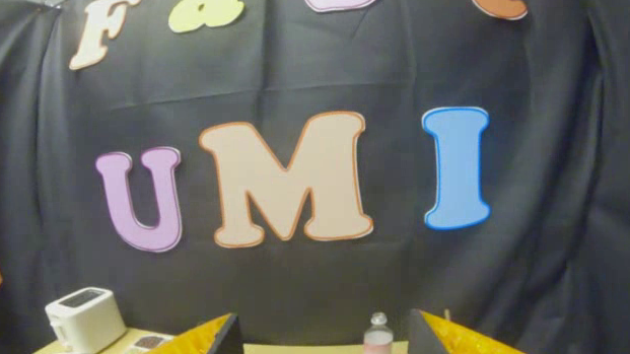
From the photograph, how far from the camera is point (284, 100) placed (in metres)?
0.70

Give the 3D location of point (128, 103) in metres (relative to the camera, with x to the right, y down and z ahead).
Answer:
(-0.507, -0.228, 0.762)

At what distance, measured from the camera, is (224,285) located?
2.446ft

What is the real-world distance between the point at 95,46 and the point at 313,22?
0.71m

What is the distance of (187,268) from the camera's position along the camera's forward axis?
2.468 feet

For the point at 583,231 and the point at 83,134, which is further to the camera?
the point at 83,134

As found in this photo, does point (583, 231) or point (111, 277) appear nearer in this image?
point (583, 231)

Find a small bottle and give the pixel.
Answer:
(377, 347)

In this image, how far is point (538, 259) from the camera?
0.68 m

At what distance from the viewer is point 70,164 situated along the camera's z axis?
783 mm

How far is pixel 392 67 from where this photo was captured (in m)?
0.69

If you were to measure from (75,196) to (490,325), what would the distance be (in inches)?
49.30

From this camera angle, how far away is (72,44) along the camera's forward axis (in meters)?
0.78

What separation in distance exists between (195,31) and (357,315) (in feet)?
3.02

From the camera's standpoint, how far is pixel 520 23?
65.8 centimetres

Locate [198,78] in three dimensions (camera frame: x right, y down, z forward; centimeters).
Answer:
(-28.7, -27.5, 73.2)

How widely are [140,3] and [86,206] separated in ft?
2.32
